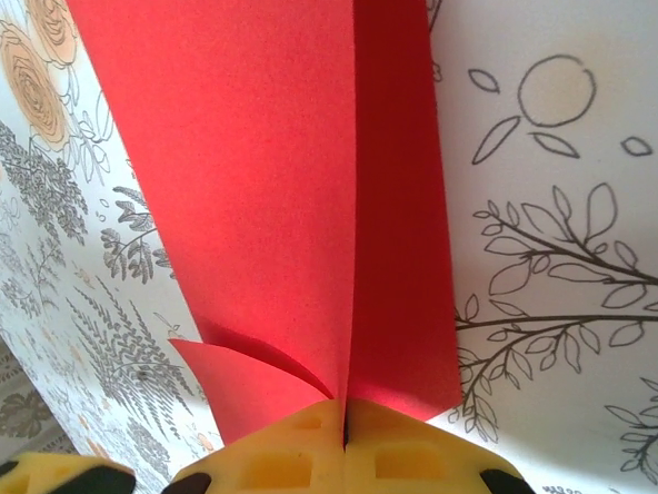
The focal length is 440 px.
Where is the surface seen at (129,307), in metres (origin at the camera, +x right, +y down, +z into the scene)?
(-0.088, 0.027, 0.193)

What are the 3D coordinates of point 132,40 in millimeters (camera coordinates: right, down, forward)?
(-47, -49, 104)

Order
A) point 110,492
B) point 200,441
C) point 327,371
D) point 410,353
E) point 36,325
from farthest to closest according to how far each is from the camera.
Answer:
point 36,325, point 200,441, point 110,492, point 327,371, point 410,353

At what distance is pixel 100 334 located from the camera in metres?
0.244

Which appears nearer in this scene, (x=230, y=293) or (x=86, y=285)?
(x=230, y=293)

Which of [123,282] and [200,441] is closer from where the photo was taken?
[123,282]

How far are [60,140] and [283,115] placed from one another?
0.120m

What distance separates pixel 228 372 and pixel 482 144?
117 mm

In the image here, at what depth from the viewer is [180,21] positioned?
9.1cm

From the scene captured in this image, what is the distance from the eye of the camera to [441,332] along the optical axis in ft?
0.269

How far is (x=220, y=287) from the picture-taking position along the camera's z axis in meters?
0.128

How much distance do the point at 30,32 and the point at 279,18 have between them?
4.36 inches

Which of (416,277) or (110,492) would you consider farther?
(110,492)

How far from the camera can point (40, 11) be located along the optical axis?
129 mm

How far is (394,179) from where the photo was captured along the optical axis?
0.072m

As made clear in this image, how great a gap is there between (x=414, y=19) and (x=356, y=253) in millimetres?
40

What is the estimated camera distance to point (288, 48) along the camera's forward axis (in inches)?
3.01

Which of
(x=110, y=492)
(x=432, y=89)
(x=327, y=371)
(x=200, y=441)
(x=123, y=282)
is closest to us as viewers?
(x=432, y=89)

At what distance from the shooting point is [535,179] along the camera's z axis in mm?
61

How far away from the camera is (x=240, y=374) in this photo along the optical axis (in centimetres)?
14.2

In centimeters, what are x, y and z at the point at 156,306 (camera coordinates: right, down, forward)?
(-6.8, 2.4, 17.2)

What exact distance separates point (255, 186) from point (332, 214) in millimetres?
23

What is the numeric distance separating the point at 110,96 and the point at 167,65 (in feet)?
0.108
